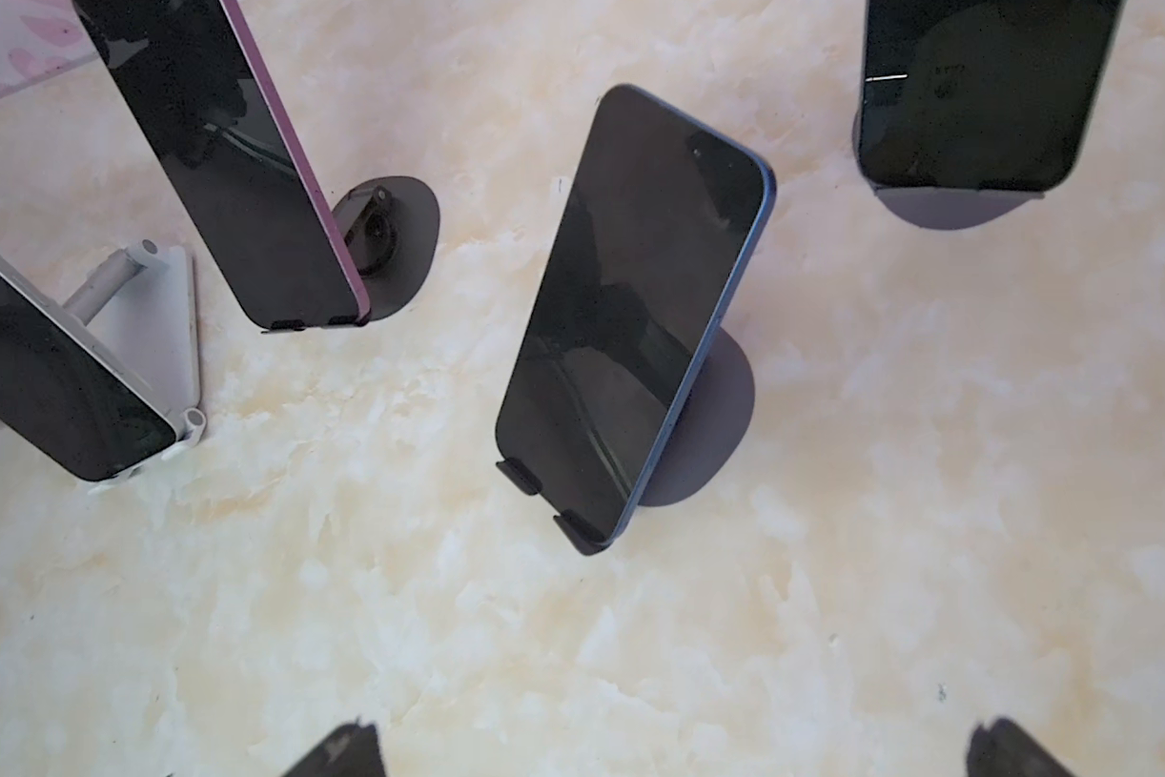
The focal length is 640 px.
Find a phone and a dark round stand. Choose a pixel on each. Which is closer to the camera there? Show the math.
Phone: pixel (155, 4), depth: about 24.4 cm
Dark round stand: pixel (384, 214), depth: about 35.6 cm
Comparison: 24.4 < 35.6
Closer to the camera: phone
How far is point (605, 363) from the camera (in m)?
0.231
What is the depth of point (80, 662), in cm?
34.6
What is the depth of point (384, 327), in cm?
34.1
